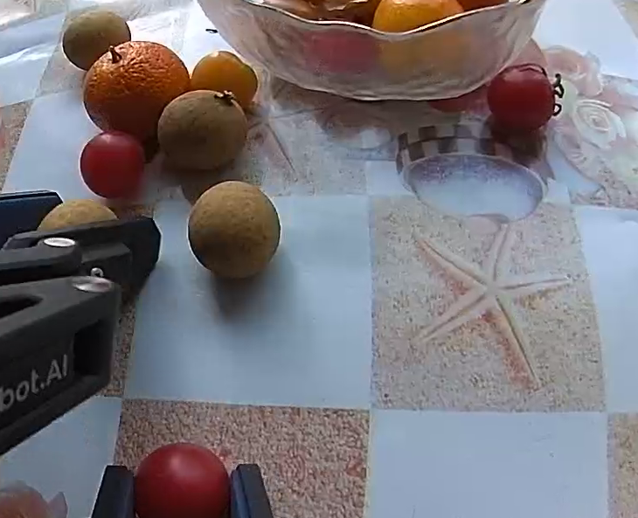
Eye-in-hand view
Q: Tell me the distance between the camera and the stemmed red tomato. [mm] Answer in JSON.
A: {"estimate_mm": 157}
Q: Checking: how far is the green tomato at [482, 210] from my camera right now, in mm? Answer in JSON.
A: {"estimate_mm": null}
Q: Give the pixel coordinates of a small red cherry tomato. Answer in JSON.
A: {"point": [181, 488]}
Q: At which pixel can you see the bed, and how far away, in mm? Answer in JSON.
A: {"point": null, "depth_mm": null}
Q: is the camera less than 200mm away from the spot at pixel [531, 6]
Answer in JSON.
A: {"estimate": true}
